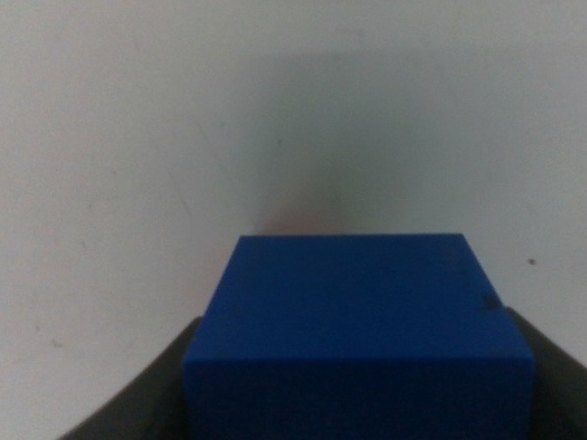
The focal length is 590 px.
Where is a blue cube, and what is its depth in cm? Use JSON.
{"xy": [357, 344], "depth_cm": 14.0}
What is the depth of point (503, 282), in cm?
31.7
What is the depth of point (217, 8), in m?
0.297
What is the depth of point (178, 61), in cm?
29.4
